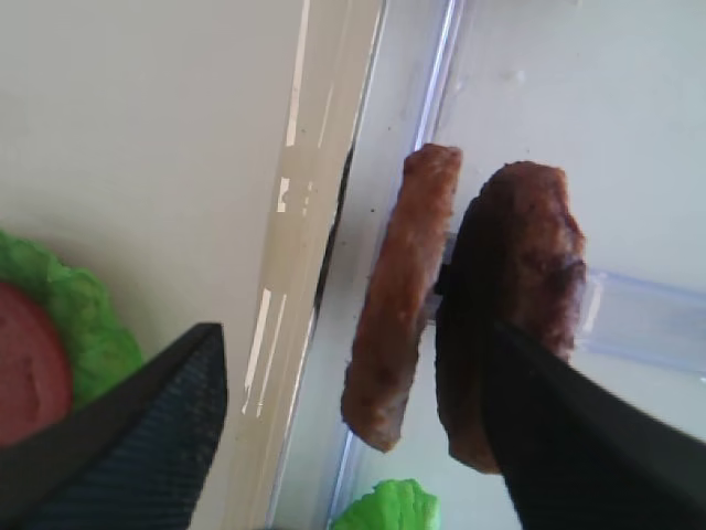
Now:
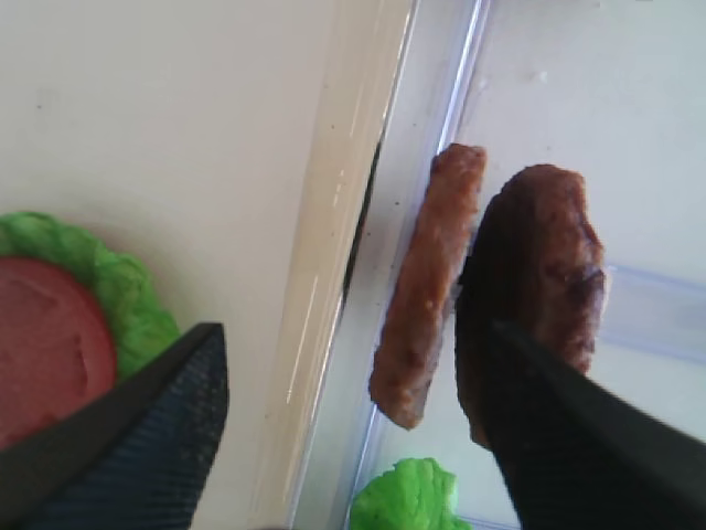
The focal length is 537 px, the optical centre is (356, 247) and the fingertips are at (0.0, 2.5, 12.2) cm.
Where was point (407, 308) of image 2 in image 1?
[379, 320]
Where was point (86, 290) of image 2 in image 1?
[38, 308]
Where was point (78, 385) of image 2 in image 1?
[30, 410]
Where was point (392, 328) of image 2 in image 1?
[363, 342]
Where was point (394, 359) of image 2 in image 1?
[366, 376]
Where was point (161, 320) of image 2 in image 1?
[120, 339]
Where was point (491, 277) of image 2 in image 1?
[472, 283]
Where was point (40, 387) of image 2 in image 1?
out of view
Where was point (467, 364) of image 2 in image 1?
[447, 377]
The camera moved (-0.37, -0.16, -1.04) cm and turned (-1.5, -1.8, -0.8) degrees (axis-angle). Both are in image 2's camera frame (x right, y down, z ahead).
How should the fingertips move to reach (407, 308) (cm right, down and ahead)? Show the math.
Same point in image 1: (379, 320)
Lens distortion: small
Corrected for the turn = (379, 320) rotated by (1.5, 1.8, 0.8) degrees = (395, 306)
Parallax in x = 395 - 407 = -12 px
Pixels from centre = 395 - 356 = 39 px
Depth = (focal length · move right - pixels from centre · move ahead) / parallax = (537 · (-0.37) - 39 · (-1.04)) / (-12) = (-198.69 - (-40.56)) / (-12) = -158.13 / (-12) = 13.2 cm
Right of the camera = (x - centre x) · depth / focal length = (407 - 356) · 13.2 / 537 = 1.3 cm
Down from the camera = (y - centre y) · depth / focal length = (308 - 247) · 13.2 / 537 = 1.5 cm
From the fingertips = (right, down, depth) - fingertips = (1.3, 1.5, 13.2) - (0.0, 2.5, 12.2) = (1.3, -1.0, 1.0) cm
Between the fingers? maybe
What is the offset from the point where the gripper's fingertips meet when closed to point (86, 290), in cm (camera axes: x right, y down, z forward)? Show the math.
Same point in image 1: (38, 308)
Lens distortion: small
Corrected for the turn = (38, 308) rotated by (1.5, 1.8, 0.8) degrees = (60, 289)
Parallax in x = 60 - 86 = -26 px
Pixels from centre = 60 - 356 = -296 px
Depth = (focal length · move right - pixels from centre · move ahead) / parallax = (537 · (-0.37) - (-296) · (-1.04)) / (-26) = (-198.69 - 307.84) / (-26) = -506.53 / (-26) = 19.5 cm
Right of the camera = (x - centre x) · depth / focal length = (86 - 356) · 19.5 / 537 = -9.8 cm
Down from the camera = (y - centre y) · depth / focal length = (290 - 247) · 19.5 / 537 = 1.6 cm
From the fingertips = (right, down, depth) - fingertips = (-9.8, 1.6, 19.5) - (0.0, 2.5, 12.2) = (-9.8, -0.9, 7.3) cm
Between the fingers? no
